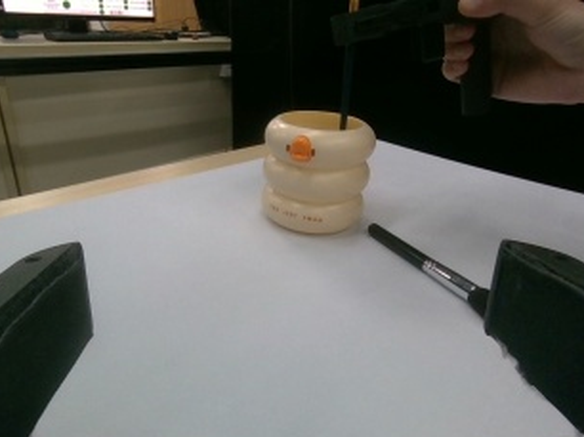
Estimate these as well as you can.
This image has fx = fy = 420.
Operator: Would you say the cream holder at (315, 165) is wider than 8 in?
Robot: No.
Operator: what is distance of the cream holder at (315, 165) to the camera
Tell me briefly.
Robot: From the viewpoint of this photo, the cream holder at (315, 165) is 35.6 cm away.
